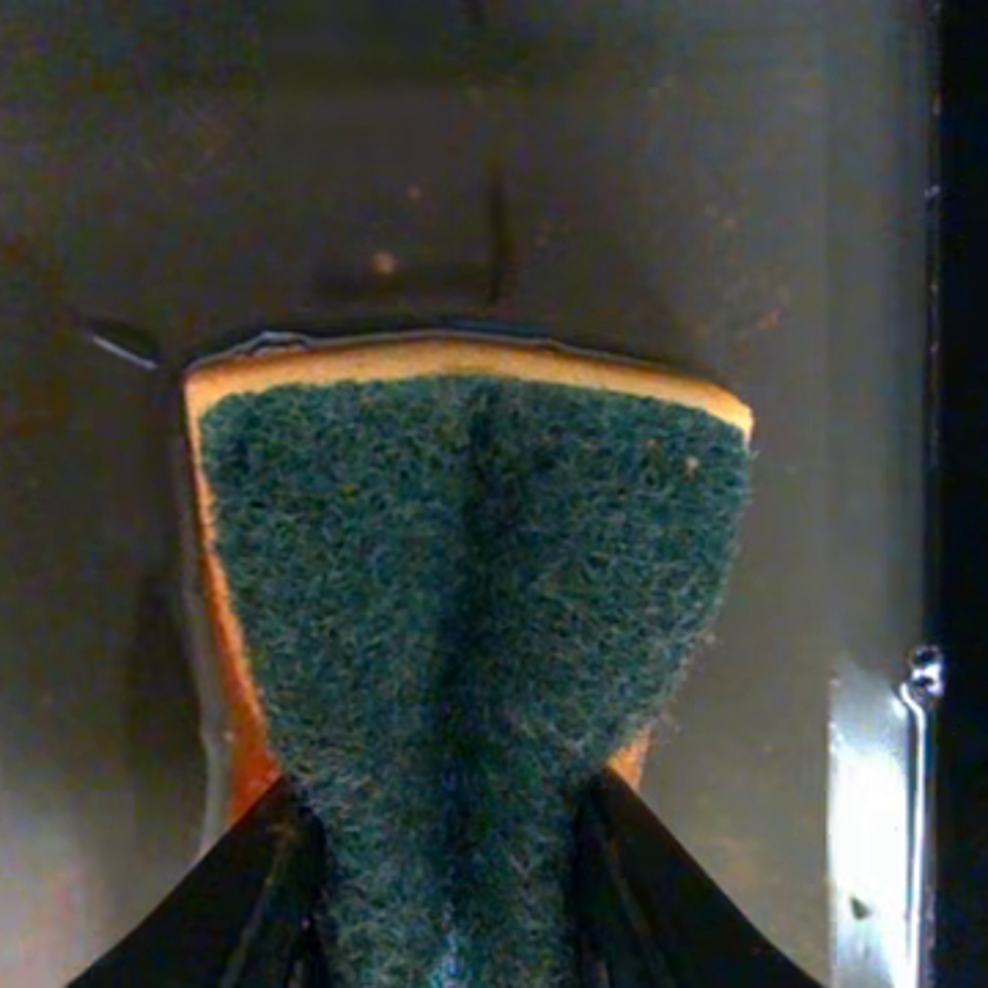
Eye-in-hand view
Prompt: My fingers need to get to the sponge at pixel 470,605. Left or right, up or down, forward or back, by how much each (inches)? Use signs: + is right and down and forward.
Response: (0.1, -1.0, 0.1)

